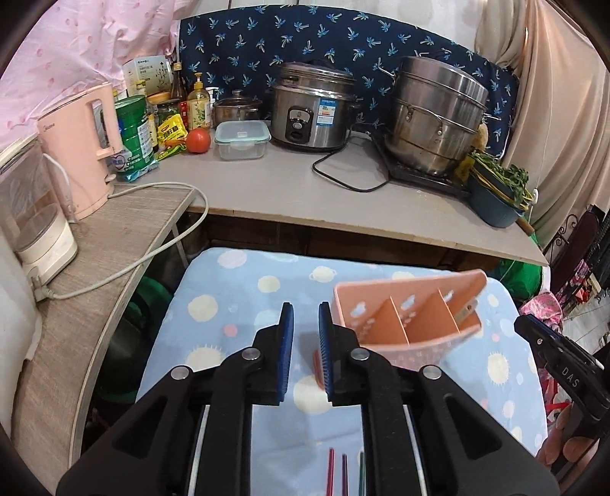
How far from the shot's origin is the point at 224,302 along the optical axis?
323 millimetres

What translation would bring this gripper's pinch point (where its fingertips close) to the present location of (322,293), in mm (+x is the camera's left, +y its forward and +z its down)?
(-26, 222, 36)

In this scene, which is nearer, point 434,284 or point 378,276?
point 434,284

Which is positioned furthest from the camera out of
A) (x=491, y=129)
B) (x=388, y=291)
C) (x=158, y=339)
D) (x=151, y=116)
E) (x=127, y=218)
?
(x=491, y=129)

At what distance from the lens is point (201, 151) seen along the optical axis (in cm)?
58.1

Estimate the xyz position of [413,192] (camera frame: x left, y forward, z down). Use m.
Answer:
(-0.287, 0.570, -0.146)

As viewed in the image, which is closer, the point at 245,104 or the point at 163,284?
the point at 163,284

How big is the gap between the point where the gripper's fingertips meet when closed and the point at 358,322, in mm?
123

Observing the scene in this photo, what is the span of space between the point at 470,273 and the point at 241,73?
97.5 centimetres

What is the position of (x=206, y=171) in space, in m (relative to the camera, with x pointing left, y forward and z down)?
(0.242, 0.513, -0.183)

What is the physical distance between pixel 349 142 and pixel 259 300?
685mm

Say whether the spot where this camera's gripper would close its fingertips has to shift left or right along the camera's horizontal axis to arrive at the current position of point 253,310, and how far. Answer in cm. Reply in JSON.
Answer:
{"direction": "left", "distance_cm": 7.4}

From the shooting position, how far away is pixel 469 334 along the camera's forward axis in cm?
16.6

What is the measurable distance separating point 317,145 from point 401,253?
0.377m

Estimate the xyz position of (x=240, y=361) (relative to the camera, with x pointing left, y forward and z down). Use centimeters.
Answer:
(2.2, 7.2, 3.9)

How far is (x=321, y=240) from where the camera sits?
0.554 m

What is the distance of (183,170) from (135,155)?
0.450 ft

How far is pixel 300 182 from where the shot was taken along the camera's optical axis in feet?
1.705

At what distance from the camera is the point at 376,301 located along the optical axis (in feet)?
0.700

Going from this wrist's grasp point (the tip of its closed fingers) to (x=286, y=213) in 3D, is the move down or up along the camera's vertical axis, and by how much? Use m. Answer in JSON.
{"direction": "up", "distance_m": 0.096}

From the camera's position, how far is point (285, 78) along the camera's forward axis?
0.520m

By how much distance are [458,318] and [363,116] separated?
34.03 inches

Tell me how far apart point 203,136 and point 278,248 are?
382 mm

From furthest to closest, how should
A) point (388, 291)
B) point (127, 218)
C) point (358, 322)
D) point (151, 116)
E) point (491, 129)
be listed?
1. point (491, 129)
2. point (151, 116)
3. point (127, 218)
4. point (358, 322)
5. point (388, 291)

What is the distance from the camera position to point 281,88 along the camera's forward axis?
20.84 inches

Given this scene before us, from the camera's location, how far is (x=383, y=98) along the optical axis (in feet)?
2.480

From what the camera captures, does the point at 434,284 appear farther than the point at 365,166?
No
